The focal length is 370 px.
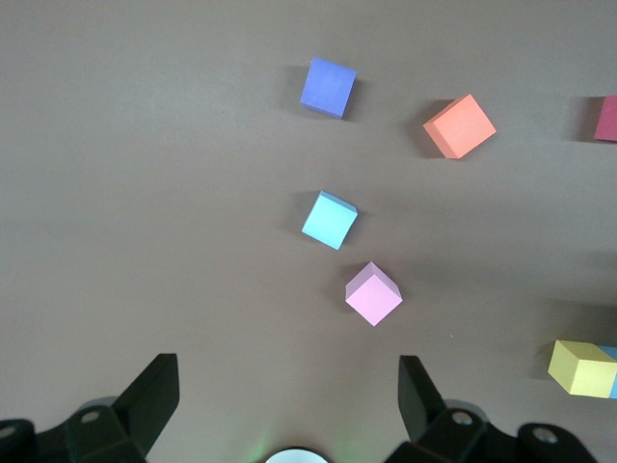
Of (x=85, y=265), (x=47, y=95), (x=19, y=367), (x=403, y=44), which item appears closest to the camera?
(x=403, y=44)

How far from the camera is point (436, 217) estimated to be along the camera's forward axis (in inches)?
23.19

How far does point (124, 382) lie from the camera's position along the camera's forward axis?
689mm

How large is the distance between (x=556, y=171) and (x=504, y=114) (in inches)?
4.74

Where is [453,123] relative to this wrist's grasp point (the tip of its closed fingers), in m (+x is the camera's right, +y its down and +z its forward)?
(0.200, -0.212, 0.333)

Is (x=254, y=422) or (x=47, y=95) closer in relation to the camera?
(x=47, y=95)

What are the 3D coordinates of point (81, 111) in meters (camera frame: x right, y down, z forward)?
(-0.358, -0.194, 0.577)

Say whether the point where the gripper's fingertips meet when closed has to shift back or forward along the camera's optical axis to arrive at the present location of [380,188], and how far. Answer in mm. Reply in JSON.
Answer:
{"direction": "forward", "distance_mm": 419}

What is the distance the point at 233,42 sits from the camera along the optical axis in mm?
544

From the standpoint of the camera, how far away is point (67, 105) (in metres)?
0.576

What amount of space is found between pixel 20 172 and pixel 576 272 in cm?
91.8

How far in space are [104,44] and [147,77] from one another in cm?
7.6

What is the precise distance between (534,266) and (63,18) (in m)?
0.818

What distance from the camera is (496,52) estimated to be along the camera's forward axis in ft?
1.738

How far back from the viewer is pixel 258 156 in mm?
581

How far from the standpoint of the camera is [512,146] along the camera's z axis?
55.8cm

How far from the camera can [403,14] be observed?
52.4 cm

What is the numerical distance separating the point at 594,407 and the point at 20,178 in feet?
3.455

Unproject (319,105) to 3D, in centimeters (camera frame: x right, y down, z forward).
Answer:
(1.1, -17.5, 50.3)

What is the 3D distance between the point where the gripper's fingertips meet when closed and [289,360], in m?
0.523

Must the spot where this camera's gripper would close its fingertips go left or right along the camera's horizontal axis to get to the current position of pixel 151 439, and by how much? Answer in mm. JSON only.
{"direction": "left", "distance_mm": 44}

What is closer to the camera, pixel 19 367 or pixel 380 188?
pixel 380 188

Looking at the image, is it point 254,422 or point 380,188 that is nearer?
point 380,188

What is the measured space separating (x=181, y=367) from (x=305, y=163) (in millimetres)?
428

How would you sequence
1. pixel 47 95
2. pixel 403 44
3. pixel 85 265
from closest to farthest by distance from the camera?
pixel 403 44 < pixel 47 95 < pixel 85 265

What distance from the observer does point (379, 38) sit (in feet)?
1.748

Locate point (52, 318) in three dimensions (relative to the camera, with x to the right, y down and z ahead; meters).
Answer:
(-0.465, 0.149, 0.665)
